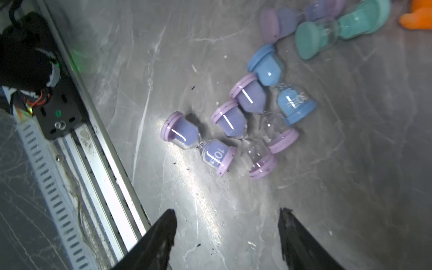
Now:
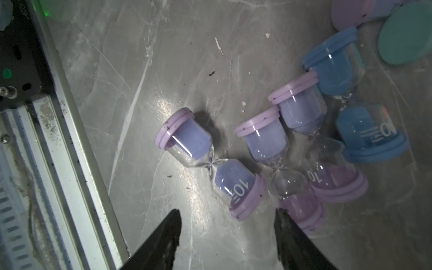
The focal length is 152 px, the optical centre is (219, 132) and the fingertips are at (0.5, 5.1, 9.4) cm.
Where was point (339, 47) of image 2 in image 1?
[263, 56]
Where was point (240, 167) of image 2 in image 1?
[219, 142]
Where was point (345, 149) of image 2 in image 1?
[284, 118]
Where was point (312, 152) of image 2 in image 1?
[264, 124]
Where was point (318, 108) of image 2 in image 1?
[261, 95]
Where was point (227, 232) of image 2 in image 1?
[221, 196]
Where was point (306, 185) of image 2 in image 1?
[264, 147]
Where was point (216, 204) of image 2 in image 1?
[209, 177]
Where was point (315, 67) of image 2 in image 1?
[255, 70]
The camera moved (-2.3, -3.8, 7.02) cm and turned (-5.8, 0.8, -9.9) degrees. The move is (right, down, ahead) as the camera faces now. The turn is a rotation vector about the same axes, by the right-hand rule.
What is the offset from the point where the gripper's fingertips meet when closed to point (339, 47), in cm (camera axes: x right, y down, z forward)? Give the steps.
Match in image 1: (263, 56)
Lens distortion: small
Without the rotation = (263, 56) rotated by (5.8, -0.8, 9.9) degrees = (277, 45)
Shift in x = 277 − 339 = -62 px
Pixels from centre = 277 − 219 = 58 px
Depth = (focal length × move right − pixels from centre × move ahead) / shift = (152 × (-2.3) − 58 × 7.02) / (-62) = (-349.6 − 407.16) / (-62) = -756.76 / (-62) = 12.2 cm
Right of the camera ≈ 9.6 cm
Down from the camera ≈ -6.4 cm
From the fingertips = (right, down, depth) − fingertips = (9.6, -6.4, 12.2) − (0.5, 5.1, 9.4) = (9.1, -11.5, 2.8) cm
Between the fingers? no
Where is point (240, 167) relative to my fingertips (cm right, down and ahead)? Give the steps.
Match in image 1: (219, 142)
Lens distortion: small
Without the rotation = (219, 142) rotated by (5.8, -0.8, 9.9) degrees = (216, 126)
Shift in y = 126 − 167 = -41 px
Pixels from centre = 126 − 132 = -6 px
Depth = (focal length × move down − pixels from centre × move ahead) / shift = (152 × (-3.8) − (-6) × 7.02) / (-41) = (-577.6 − (-42.12)) / (-41) = -535.48 / (-41) = 13.1 cm
Right of the camera ≈ 1.8 cm
Down from the camera ≈ 2.8 cm
From the fingertips = (right, down, depth) − fingertips = (1.8, 2.8, 13.1) − (0.5, 5.1, 9.4) = (1.3, -2.3, 3.7) cm
Between the fingers? no
